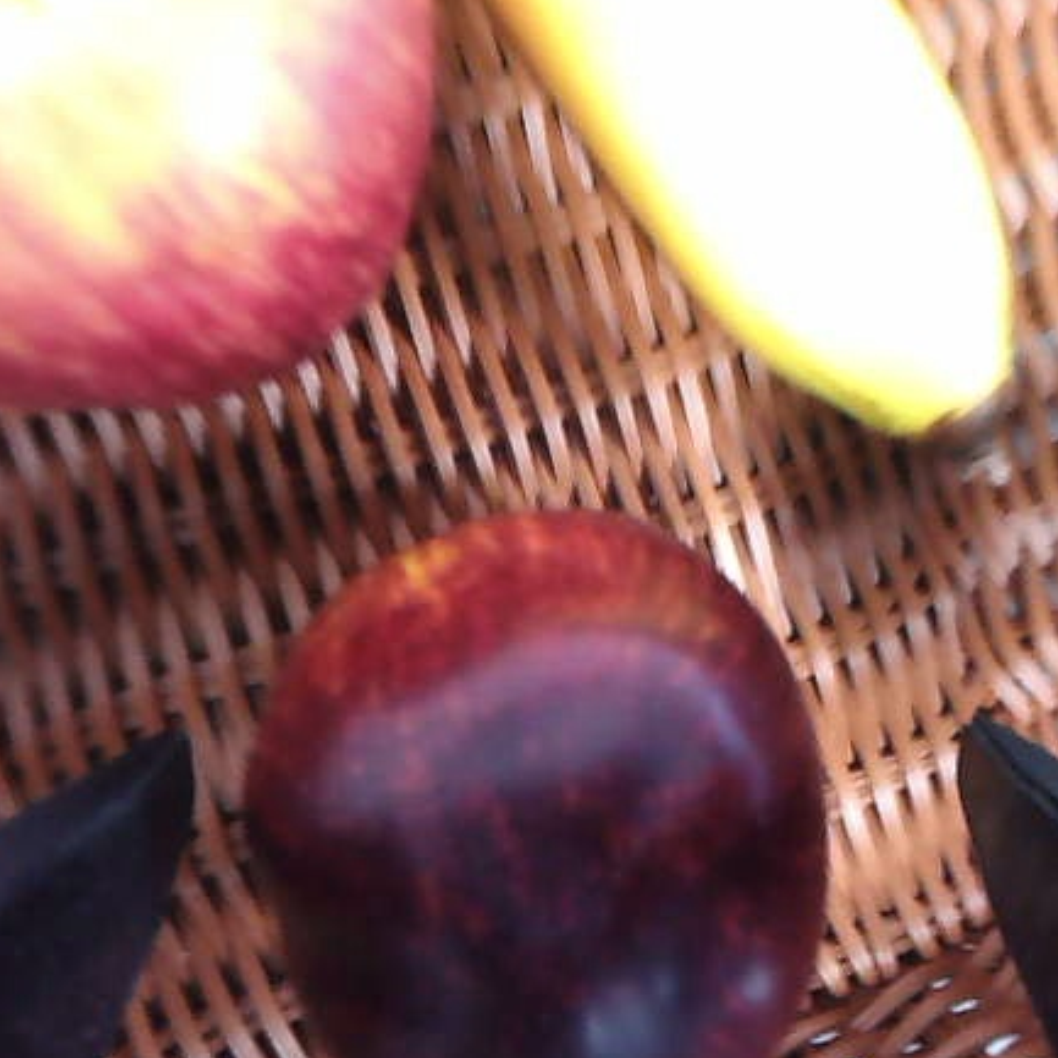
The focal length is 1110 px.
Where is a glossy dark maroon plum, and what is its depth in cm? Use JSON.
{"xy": [541, 792], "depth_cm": 9.4}
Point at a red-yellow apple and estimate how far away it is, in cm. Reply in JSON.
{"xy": [86, 133], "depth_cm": 8.5}
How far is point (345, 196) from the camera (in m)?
0.10
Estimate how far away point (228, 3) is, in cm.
8.7
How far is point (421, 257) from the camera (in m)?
0.15
